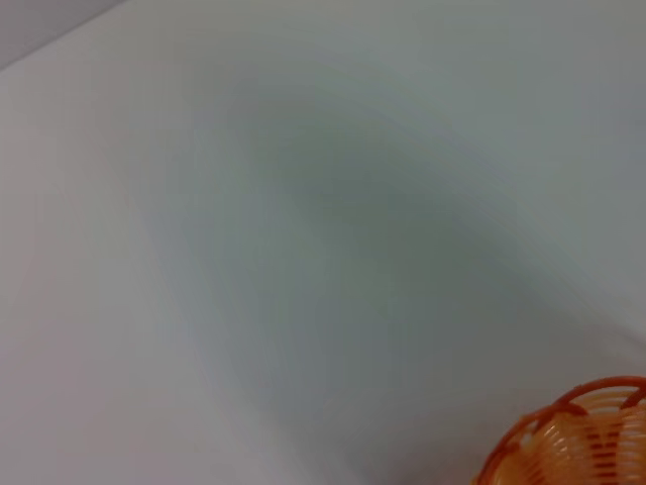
Prompt: For the log: distance between the spot at <498, 381> and the spot at <509, 100>? (Unit: m)
Response: 0.148 m

Prompt: For the log: distance between the spot at <553, 72> and the spot at <312, 309>? (Unit: m)
Response: 0.190 m

Prompt: For the log: distance between the spot at <210, 280> and the spot at <419, 214>? (Unit: m)
Response: 0.097 m

